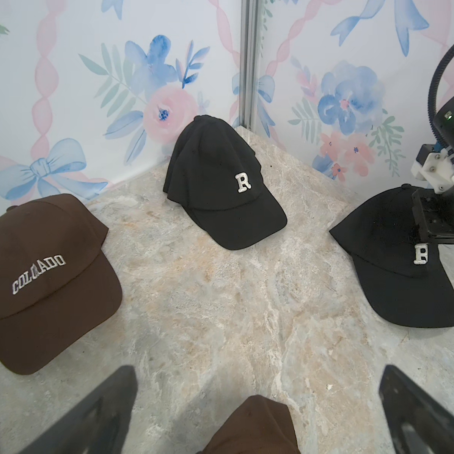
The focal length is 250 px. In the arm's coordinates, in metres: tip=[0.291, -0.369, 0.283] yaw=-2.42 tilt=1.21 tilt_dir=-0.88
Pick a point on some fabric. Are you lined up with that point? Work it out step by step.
Fabric: pixel (258, 429)
Going straight down, the gripper lands at: (243, 434)
Gap right in the image ≈ 0.014 m
Gap up in the image ≈ 0.004 m
Image right, in the arm's axes = (cos(yaw), sin(yaw)) = (cos(-2.42), sin(-2.42)) = (-0.751, -0.661)
Image up, in the arm's axes = (-sin(yaw), cos(yaw)) = (0.661, -0.751)
Move = gap right × image right + gap up × image up = 0.014 × (-0.751, -0.661) + 0.004 × (0.661, -0.751) = (-0.008, -0.012) m
New position = tip + move = (0.291, -0.369) + (-0.008, -0.012) = (0.283, -0.381) m
Length of the move = √((-0.008)² + (-0.012)²) = 0.014 m
Lined up (within 0.02 m)? 0.014 < 0.02, so yes
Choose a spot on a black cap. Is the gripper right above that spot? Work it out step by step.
Black cap: pixel (215, 183)
Going straight down, the gripper lands at: (243, 434)
Gap right in the image ≈ -0.067 m
Gap up in the image ≈ 0.356 m
Image right, in the arm's axes = (cos(yaw), sin(yaw)) = (cos(-2.42), sin(-2.42)) = (-0.751, -0.661)
Image up, in the arm's axes = (-sin(yaw), cos(yaw)) = (0.661, -0.751)
Move = gap right × image right + gap up × image up = -0.067 × (-0.751, -0.661) + 0.356 × (0.661, -0.751) = (0.286, -0.223) m
New position = tip + move = (0.291, -0.369) + (0.286, -0.223) = (0.577, -0.592) m
Length of the move = √(0.286² + (-0.223)²) = 0.363 m
Lined up (within 0.02 m)? 0.363 ≥ 0.02, so no
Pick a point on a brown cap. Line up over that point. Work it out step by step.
Brown cap: pixel (40, 290)
Going straight down, the gripper lands at: (243, 434)
Gap right in the image ≈ -0.274 m
Gap up in the image ≈ 0.145 m
Image right, in the arm's axes = (cos(yaw), sin(yaw)) = (cos(-2.42), sin(-2.42)) = (-0.751, -0.661)
Image up, in the arm's axes = (-sin(yaw), cos(yaw)) = (0.661, -0.751)
Move = gap right × image right + gap up × image up = -0.274 × (-0.751, -0.661) + 0.145 × (0.661, -0.751) = (0.302, 0.072) m
New position = tip + move = (0.291, -0.369) + (0.302, 0.072) = (0.593, -0.297) m
Length of the move = √(0.302² + 0.072²) = 0.310 m
Lined up already (within 0.02 m)? 0.310 ≥ 0.02, so no
